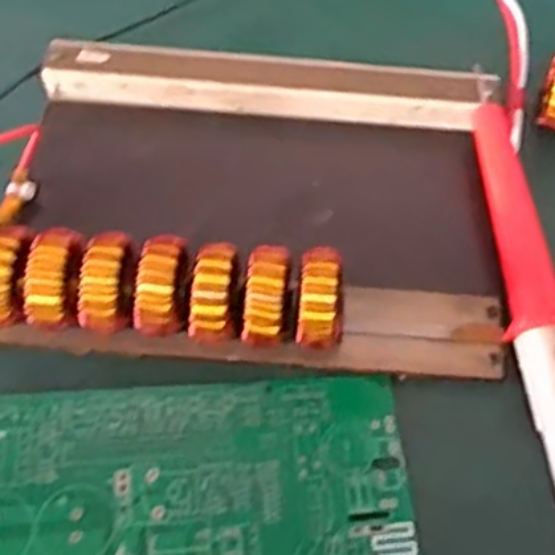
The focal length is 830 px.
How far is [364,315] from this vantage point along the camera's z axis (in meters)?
0.473

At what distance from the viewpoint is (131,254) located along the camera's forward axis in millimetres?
449

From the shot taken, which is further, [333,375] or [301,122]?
[301,122]

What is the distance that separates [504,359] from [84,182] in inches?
11.08

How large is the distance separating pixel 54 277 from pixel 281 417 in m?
0.138

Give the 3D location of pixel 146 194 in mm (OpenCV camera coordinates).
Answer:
(-83, -54, 535)

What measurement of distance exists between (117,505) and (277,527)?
0.255ft

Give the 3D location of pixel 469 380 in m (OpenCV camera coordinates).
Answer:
(0.109, 0.058, 0.475)

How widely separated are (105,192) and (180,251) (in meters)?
0.116

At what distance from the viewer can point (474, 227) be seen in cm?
50.5

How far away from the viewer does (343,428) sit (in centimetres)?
45.8

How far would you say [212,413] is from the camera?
1.477 ft

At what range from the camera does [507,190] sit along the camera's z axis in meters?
0.492

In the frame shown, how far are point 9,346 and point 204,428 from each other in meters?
0.125

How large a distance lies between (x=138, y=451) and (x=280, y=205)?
0.571ft

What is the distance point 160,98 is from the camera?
540 mm

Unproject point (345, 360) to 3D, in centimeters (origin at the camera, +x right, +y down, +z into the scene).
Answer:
(3.8, 4.6, 47.3)

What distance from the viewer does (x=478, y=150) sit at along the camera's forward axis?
50.8cm

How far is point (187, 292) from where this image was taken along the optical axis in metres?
0.438
